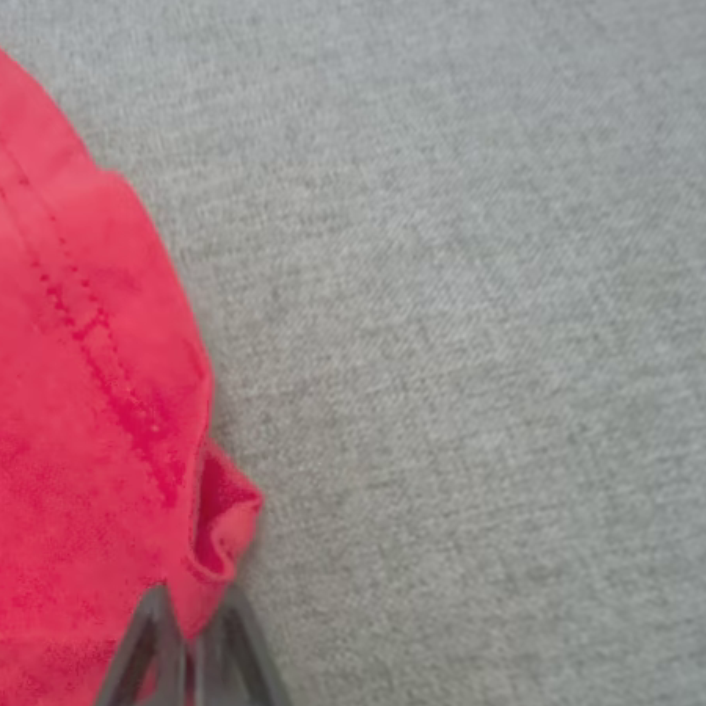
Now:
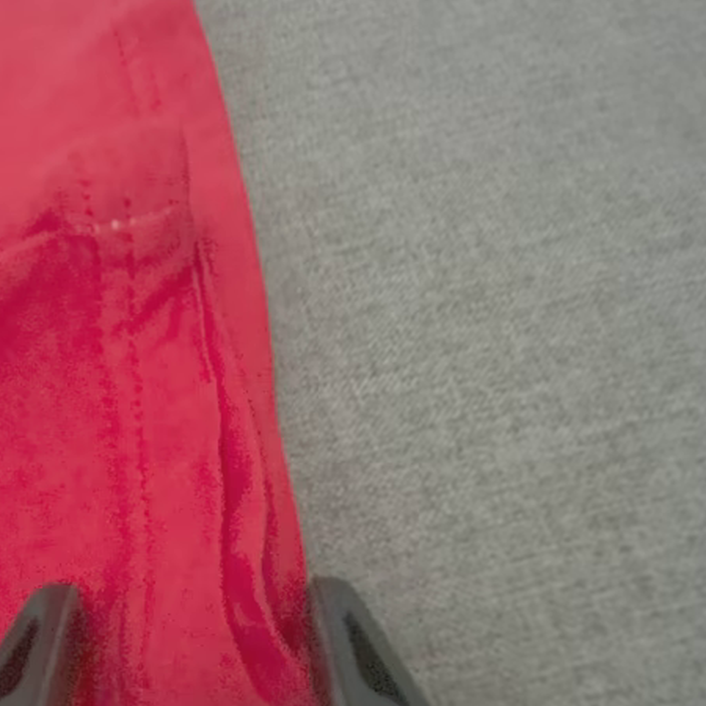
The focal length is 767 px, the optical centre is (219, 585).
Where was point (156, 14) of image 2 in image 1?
out of view
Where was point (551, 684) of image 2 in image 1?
[538, 72]
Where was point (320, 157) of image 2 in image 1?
out of view
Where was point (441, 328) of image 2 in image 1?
out of view
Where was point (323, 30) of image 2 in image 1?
out of view
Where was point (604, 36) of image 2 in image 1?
out of view
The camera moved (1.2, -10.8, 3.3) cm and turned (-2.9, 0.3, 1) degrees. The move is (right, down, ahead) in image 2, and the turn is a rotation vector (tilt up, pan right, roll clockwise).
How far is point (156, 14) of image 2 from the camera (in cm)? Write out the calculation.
Same point in image 1: out of view, so can't triangulate
Estimated depth ≈ 16.8 cm
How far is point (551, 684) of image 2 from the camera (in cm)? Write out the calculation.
Same point in image 1: (538, 72)
Lens distortion: too large to triangulate
Estimated depth ≈ 9.2 cm
